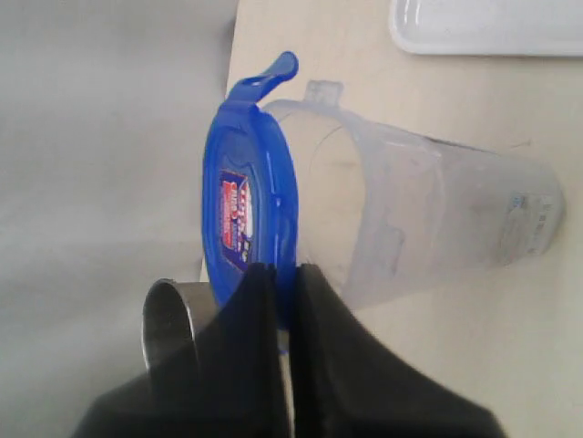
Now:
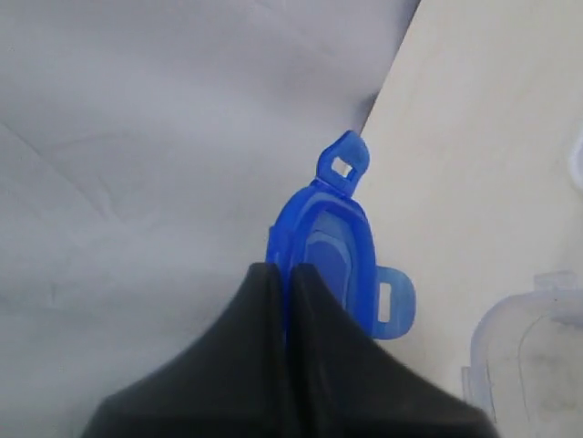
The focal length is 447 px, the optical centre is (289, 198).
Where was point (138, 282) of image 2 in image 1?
[22, 265]
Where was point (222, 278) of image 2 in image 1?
[121, 242]
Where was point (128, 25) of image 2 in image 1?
out of view
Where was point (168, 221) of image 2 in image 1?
[33, 195]
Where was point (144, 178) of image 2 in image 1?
out of view
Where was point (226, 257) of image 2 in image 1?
[117, 220]
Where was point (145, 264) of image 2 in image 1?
[22, 245]
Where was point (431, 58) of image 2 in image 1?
out of view
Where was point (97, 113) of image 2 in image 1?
out of view
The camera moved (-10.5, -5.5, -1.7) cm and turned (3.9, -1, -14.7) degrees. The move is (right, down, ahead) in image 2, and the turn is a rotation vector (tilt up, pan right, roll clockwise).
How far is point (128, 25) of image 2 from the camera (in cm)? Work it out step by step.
Same point in image 1: out of view, so can't triangulate
Estimated depth: about 36.6 cm
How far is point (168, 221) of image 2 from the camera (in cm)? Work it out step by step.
Same point in image 1: (33, 195)
Lens distortion: small
Without the rotation = (33, 195) rotated by (-3.9, 1, 14.7) degrees = (49, 162)
Shift in x = 49 - 168 = -119 px
Pixels from centre = 49 - 289 = -240 px
Depth = (focal length * move right - pixels from centre * move ahead) / shift = (447 * (-10.5) - (-240) * (-1.7)) / (-119) = (-4693.5 - 408) / (-119) = -5101.5 / (-119) = 42.9 cm
